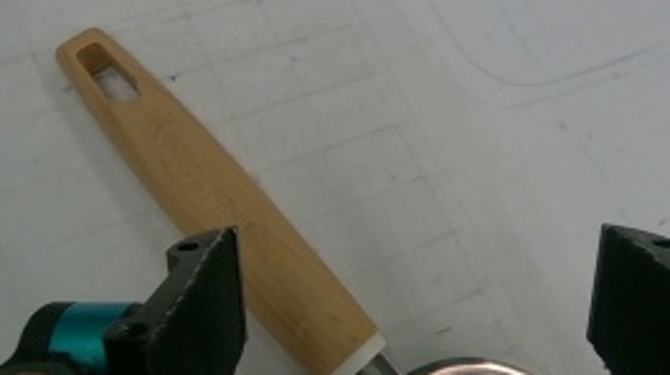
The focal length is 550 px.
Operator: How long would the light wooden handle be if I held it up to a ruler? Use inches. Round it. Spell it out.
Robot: five inches
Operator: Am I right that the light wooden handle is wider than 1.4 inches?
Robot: no
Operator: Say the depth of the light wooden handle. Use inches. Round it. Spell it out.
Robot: five inches
